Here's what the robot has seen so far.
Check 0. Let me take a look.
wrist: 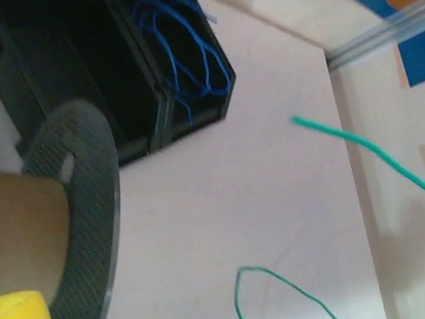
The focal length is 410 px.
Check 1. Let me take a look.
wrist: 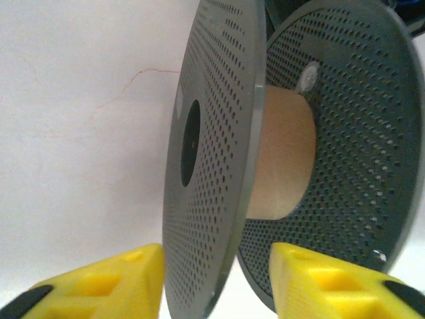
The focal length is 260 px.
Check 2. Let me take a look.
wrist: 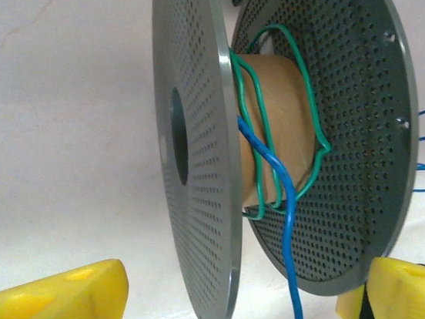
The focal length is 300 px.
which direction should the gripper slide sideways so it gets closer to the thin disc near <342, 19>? right
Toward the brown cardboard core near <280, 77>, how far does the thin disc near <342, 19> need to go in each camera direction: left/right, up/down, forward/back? 2.2 centimeters to the left; 1.7 centimeters down; 2.5 centimeters forward
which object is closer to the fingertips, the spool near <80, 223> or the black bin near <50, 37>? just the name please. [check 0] the spool
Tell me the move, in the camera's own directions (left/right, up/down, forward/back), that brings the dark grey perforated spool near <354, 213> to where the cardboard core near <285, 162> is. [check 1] 2.3 centimeters to the left; 2.2 centimeters up; 2.6 centimeters forward
